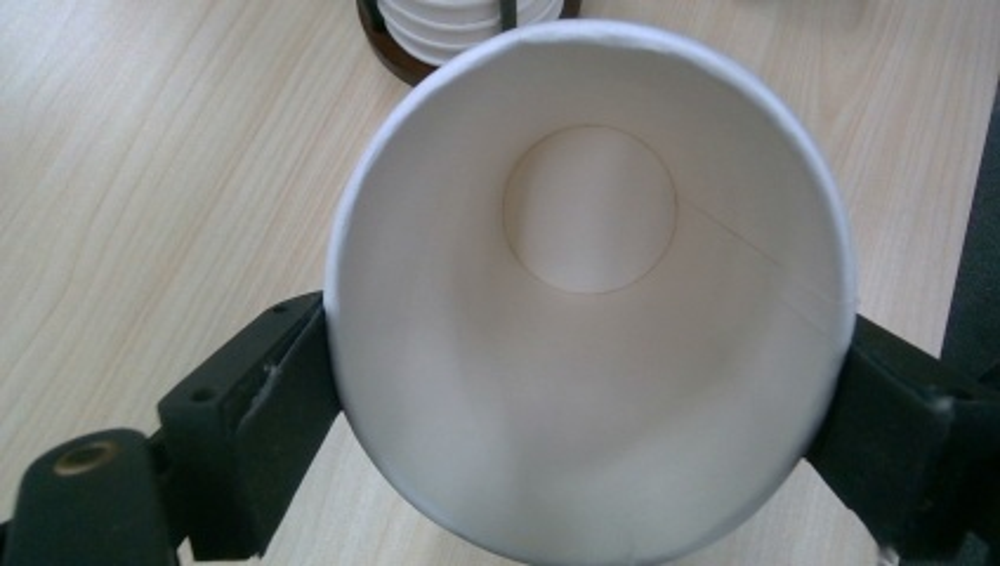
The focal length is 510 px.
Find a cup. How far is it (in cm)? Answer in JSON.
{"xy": [590, 293], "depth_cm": 14.6}
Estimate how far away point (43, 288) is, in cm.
22.1
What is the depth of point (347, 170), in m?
0.234
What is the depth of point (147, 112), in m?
0.239
